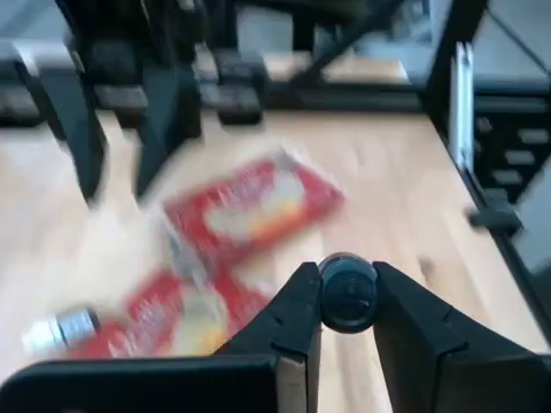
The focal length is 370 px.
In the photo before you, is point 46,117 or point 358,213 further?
point 358,213

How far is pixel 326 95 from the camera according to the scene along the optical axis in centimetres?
51.6

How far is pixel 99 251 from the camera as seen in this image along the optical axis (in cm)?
35.4

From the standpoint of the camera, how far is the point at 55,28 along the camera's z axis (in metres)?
2.533

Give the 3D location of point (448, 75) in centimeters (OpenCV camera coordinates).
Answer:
(22.7, -17.3, 47.0)

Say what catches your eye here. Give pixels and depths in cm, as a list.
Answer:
- small dark-capped tube (346,293): 8.9 cm

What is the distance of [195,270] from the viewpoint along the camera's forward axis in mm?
331

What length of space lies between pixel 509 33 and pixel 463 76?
2.928 metres

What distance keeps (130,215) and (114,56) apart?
183mm

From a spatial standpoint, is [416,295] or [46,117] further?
[46,117]

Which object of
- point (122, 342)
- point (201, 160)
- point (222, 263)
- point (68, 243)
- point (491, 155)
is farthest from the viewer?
point (491, 155)

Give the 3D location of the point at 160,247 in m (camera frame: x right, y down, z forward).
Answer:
(-0.107, 0.038, 0.358)

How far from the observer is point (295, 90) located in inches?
19.73

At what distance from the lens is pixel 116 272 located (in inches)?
13.36

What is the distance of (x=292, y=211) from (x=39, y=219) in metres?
0.246

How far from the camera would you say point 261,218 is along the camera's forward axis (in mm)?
365

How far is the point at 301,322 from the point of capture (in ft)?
0.225

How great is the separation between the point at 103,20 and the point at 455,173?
38.8 centimetres
